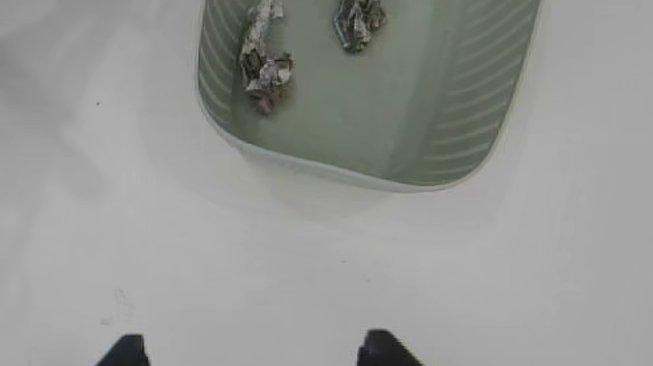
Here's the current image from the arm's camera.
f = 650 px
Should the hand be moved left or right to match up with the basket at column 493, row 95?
Right.

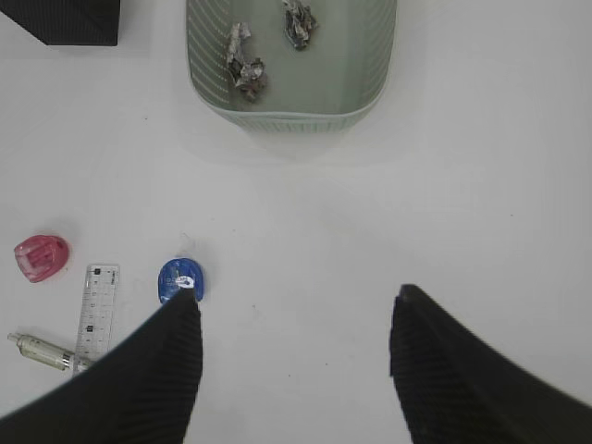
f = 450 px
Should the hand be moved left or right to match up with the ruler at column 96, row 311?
Left.

